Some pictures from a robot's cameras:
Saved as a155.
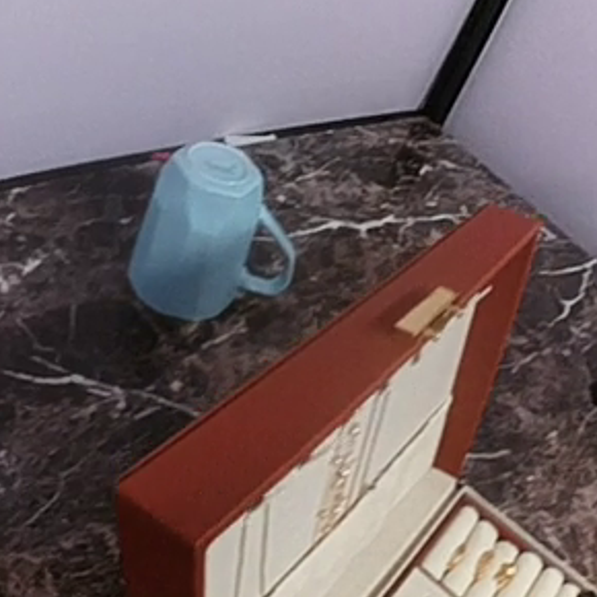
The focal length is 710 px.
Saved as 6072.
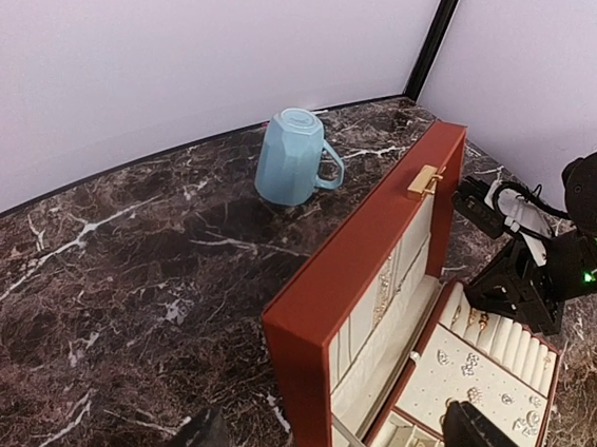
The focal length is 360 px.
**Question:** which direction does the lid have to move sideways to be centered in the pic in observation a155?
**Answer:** right

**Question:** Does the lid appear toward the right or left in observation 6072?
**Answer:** right

